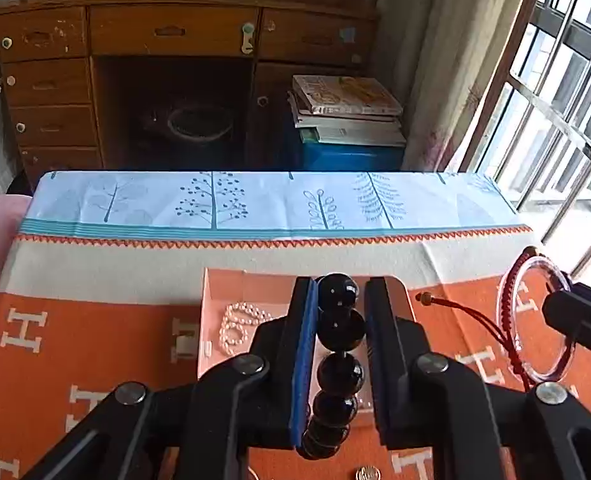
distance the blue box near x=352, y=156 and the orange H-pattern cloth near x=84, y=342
About 74.7 cm.
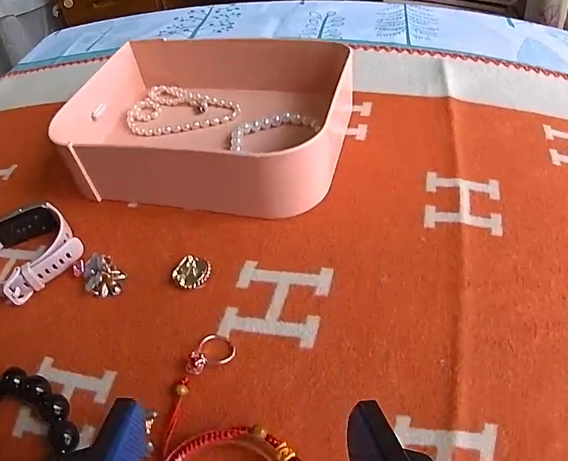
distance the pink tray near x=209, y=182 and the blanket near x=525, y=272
About 17.3 cm.
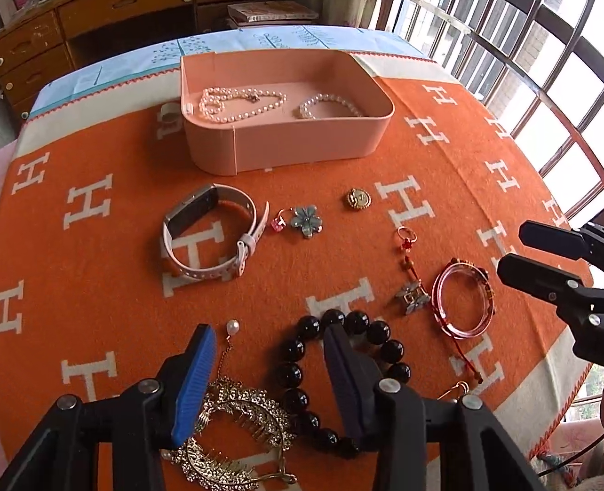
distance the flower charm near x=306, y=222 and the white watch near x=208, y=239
About 6.9 cm.
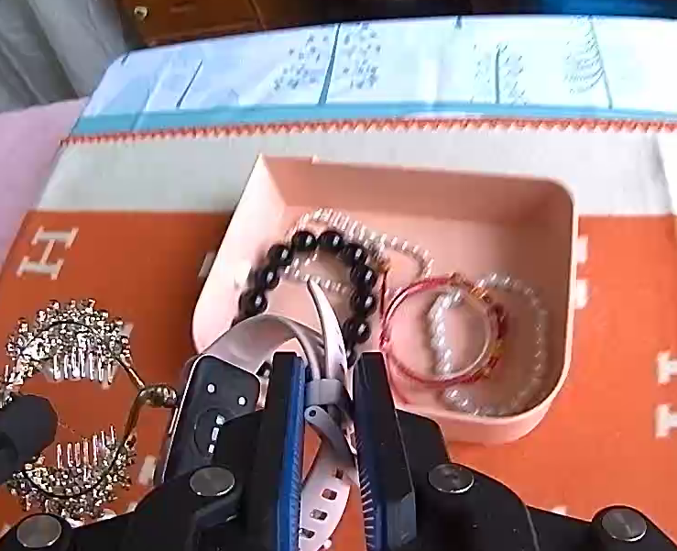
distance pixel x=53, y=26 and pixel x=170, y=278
About 117.1 cm.
